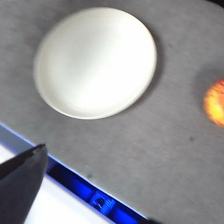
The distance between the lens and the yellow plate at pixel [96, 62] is 47 centimetres.
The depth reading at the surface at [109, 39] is 47 centimetres.
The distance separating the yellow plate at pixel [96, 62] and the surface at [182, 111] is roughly 17 centimetres.
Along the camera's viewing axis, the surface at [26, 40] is 51 centimetres out.
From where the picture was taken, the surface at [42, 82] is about 46 centimetres away.
